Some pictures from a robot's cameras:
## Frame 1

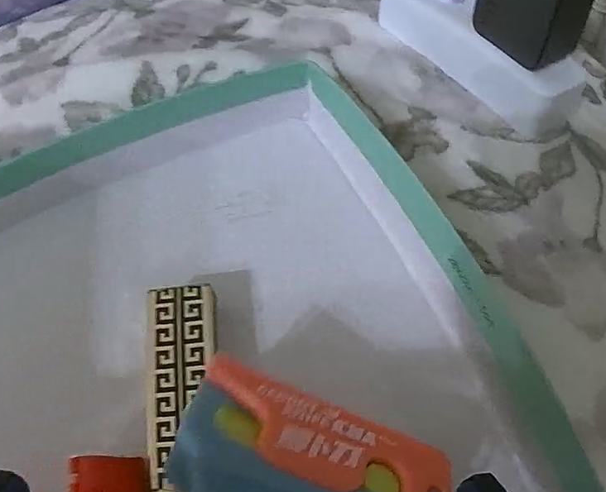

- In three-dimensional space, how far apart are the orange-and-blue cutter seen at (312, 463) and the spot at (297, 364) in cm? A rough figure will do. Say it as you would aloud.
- Five centimetres.
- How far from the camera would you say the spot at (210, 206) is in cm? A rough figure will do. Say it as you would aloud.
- Nineteen centimetres.
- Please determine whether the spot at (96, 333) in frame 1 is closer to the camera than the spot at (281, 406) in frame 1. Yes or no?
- No.
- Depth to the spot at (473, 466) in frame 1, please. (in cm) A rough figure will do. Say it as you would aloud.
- Fourteen centimetres.
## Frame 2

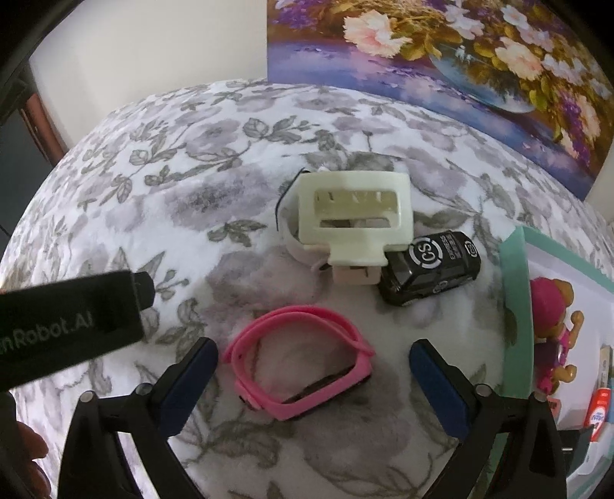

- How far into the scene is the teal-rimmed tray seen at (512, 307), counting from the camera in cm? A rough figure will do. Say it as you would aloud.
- Eleven centimetres.
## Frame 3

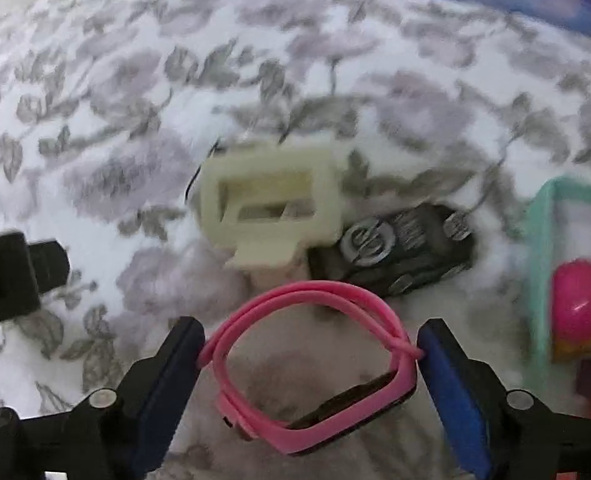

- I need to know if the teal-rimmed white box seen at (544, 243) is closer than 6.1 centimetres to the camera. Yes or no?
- No.
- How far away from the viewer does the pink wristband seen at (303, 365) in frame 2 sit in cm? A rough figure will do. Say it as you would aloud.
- Eleven centimetres.
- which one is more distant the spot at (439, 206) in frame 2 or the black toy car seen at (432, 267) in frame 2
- The spot at (439, 206) in frame 2.
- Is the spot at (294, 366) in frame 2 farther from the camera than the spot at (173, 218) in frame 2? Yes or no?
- No.
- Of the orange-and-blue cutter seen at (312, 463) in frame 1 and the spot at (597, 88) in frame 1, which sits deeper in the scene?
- The spot at (597, 88) in frame 1.
